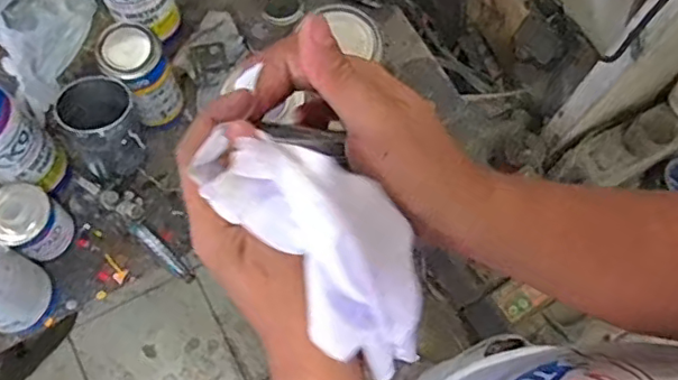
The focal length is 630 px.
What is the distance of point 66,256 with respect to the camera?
75.6 centimetres

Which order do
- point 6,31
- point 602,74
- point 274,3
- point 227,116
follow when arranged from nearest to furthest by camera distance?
point 227,116
point 6,31
point 274,3
point 602,74

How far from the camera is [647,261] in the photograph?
0.34 meters

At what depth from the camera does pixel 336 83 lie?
0.920 ft

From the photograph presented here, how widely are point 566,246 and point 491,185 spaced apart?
54mm

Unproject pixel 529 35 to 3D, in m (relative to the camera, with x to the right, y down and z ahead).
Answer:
(0.442, -0.359, 1.471)

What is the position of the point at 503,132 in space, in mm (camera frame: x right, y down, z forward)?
(405, -141, 1554)

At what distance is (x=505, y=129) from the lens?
1.56 metres

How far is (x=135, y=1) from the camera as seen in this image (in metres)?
0.76

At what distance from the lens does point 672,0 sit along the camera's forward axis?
3.068 feet

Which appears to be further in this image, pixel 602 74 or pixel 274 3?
pixel 602 74

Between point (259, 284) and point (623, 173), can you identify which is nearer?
point (259, 284)

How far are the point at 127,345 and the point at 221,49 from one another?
0.84 meters

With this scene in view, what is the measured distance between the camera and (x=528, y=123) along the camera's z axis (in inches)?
62.58

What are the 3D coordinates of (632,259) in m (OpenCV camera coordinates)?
(0.159, 0.038, 0.340)

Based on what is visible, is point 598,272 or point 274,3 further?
point 274,3

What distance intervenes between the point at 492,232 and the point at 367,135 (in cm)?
8.8

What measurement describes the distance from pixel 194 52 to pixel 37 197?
273 millimetres

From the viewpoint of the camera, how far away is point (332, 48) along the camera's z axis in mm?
282

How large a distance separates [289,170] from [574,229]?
16.4 centimetres

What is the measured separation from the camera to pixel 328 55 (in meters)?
0.28

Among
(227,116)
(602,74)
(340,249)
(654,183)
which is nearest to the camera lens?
(340,249)

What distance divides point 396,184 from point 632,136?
126.0cm
